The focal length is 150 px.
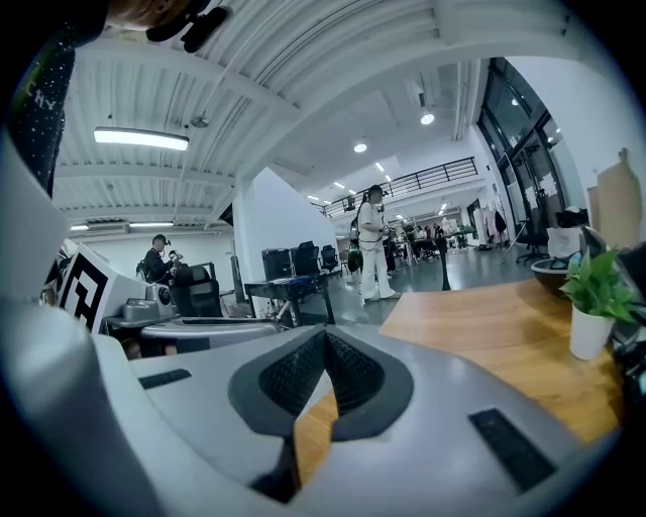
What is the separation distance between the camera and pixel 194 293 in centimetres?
118.8

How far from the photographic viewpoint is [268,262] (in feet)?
9.17

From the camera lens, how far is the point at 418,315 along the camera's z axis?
0.50m

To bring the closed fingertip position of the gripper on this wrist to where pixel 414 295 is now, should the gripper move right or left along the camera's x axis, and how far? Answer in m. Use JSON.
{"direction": "right", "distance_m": 0.455}

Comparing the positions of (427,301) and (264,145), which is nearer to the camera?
(427,301)

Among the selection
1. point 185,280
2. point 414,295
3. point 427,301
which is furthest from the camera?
point 185,280

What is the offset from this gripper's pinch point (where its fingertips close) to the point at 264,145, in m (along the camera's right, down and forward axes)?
(-0.914, -1.680, 1.816)

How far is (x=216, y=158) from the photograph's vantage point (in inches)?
78.28

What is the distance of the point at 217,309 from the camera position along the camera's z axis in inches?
51.06

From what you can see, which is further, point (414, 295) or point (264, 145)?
point (264, 145)

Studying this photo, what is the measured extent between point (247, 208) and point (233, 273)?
5.210 feet

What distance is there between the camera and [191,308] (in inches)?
43.88

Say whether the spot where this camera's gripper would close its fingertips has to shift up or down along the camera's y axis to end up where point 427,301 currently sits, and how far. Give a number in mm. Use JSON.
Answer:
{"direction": "down", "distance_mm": 156}

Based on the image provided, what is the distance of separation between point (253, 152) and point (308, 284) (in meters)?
2.29

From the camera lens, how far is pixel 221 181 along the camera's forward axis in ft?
8.12

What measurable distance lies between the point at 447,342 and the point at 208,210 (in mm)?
5051

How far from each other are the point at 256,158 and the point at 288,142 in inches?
23.93

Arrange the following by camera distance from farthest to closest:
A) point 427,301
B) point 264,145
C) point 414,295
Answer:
point 264,145, point 414,295, point 427,301

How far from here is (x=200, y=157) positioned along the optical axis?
1.82 meters

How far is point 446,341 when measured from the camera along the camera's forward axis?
308 mm

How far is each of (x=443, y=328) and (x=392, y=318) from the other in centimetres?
19.5

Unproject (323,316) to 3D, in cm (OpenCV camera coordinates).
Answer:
(-3.3, 72.8, 170.6)

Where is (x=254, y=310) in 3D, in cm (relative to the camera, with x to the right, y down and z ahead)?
(-98.4, 77.6, 192.2)

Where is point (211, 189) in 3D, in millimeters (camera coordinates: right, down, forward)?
(-2577, -1457, 2804)

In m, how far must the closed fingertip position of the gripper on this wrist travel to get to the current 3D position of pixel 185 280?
1.72

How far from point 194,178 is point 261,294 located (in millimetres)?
2506
